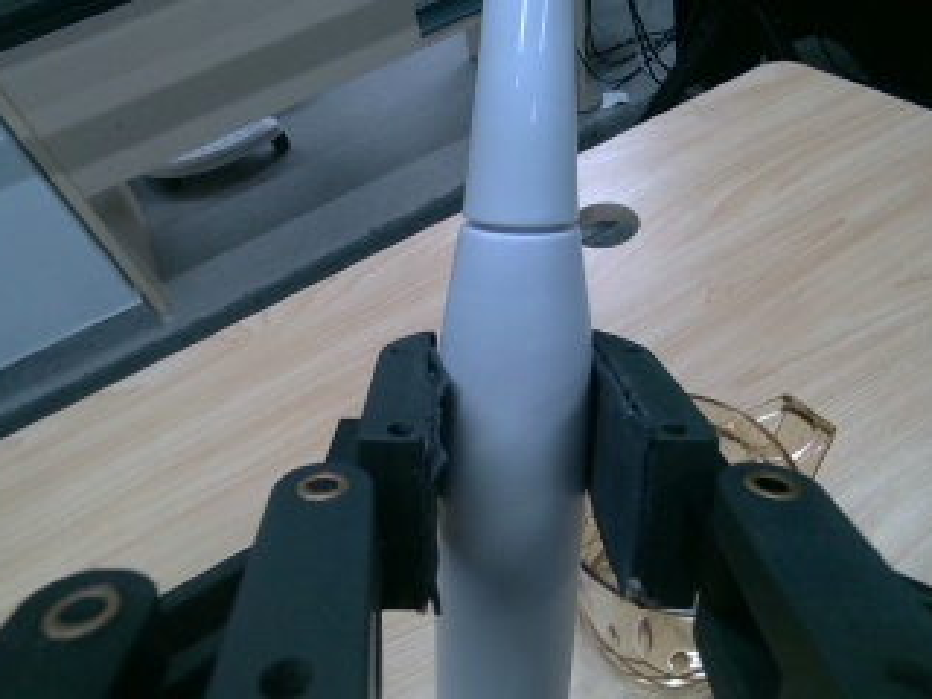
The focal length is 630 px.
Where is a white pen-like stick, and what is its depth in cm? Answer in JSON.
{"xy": [516, 327], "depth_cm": 8.7}
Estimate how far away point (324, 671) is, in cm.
4.8
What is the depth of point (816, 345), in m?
0.340
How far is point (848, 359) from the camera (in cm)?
33.0
